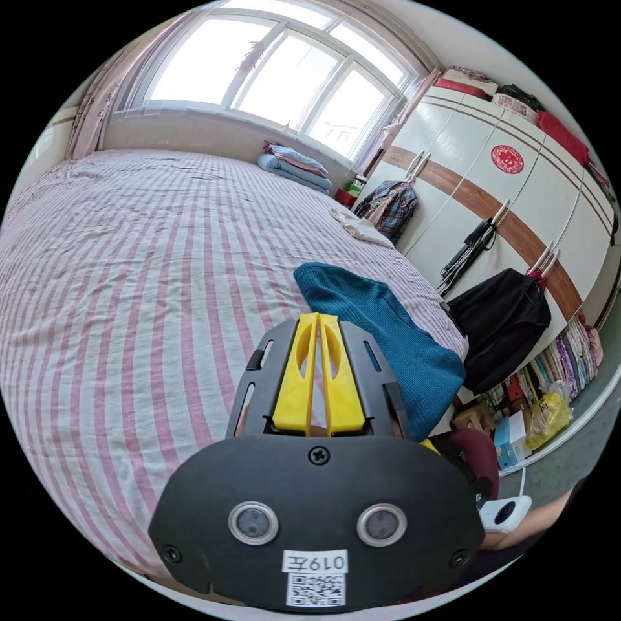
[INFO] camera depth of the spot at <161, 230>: 29.9cm.
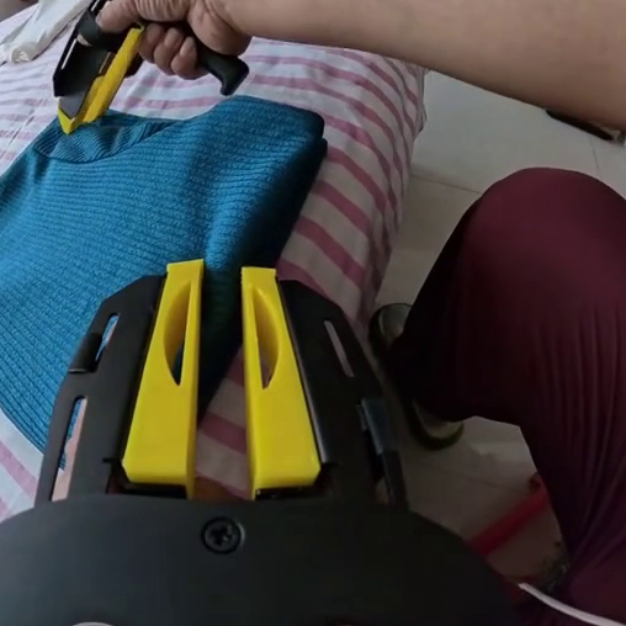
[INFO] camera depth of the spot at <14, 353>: 18.3cm.
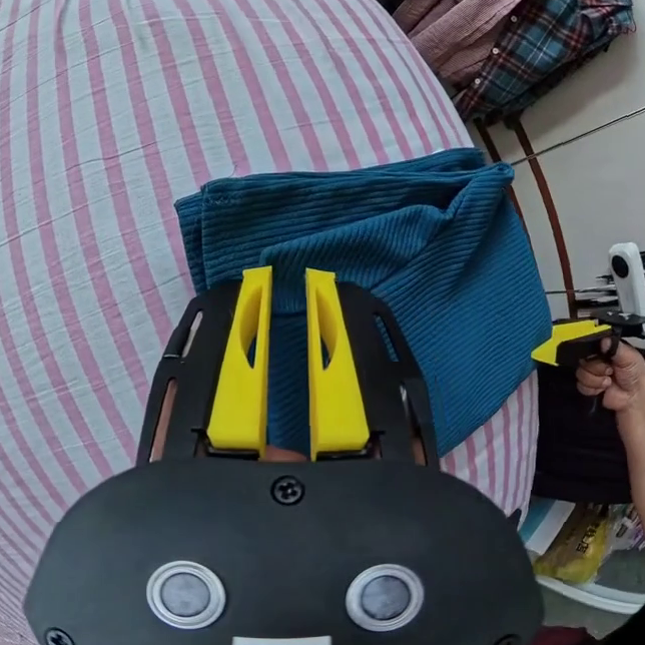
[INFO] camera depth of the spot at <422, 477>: 5.8cm.
